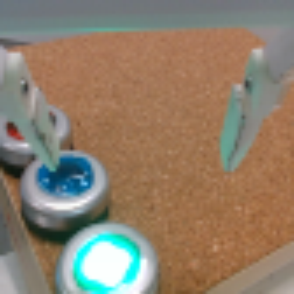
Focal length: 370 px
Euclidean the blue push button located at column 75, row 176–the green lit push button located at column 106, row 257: 2.9 inches
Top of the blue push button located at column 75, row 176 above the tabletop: 1.8 inches
